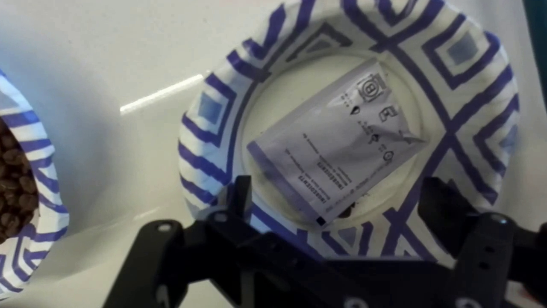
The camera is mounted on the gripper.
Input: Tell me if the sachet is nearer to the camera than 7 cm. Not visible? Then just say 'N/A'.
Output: nope
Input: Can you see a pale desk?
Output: yep
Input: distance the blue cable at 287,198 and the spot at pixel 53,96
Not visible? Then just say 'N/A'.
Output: N/A
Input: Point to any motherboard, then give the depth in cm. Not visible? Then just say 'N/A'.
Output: N/A
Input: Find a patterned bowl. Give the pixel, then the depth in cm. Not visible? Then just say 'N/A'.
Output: 205,107, 12.3 cm
